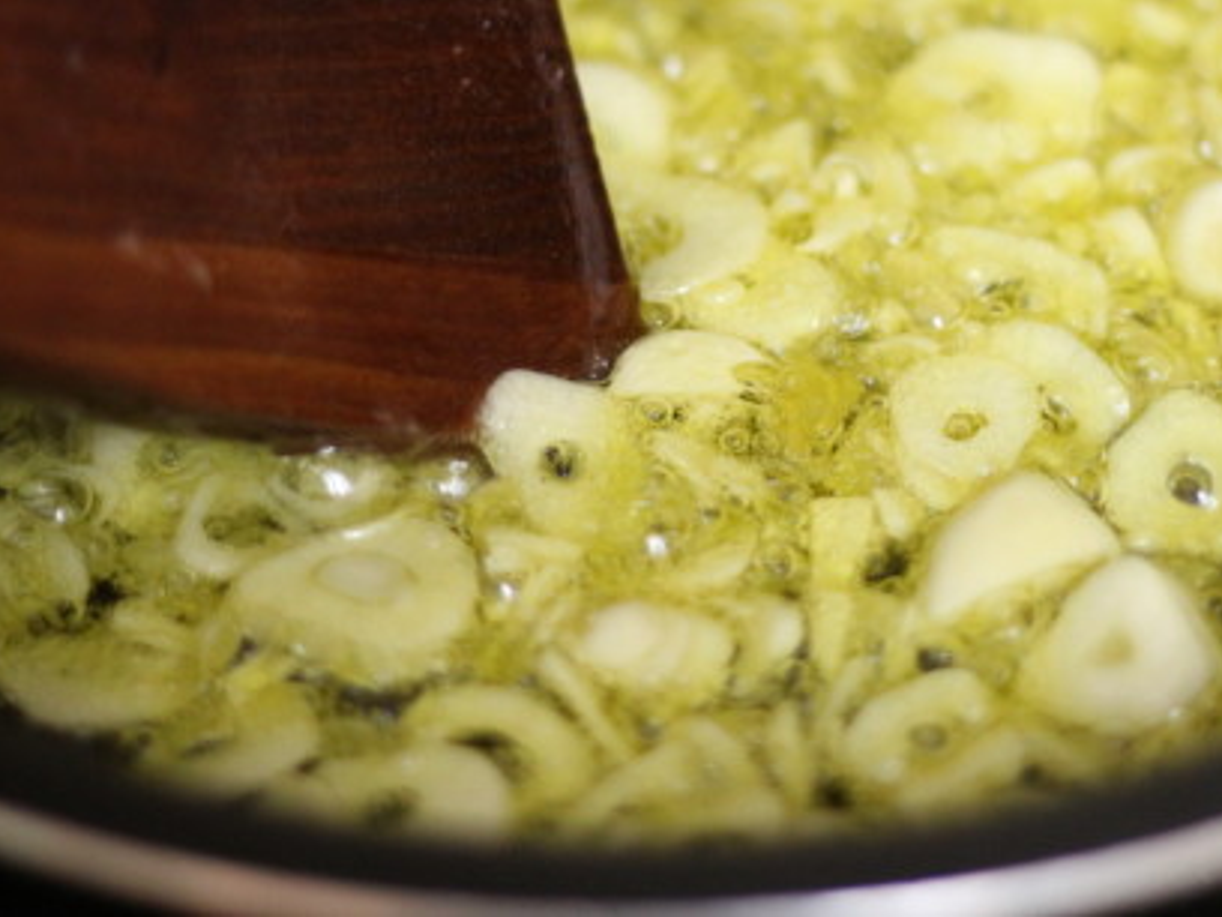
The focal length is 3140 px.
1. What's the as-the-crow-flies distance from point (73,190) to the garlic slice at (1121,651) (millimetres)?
around 82 millimetres
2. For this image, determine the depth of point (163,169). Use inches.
around 8.6 inches
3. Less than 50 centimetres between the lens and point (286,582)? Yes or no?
yes
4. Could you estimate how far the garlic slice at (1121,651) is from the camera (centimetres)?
around 23.0 centimetres
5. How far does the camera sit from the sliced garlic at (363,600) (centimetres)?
around 23.4 centimetres
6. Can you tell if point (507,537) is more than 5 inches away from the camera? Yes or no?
yes
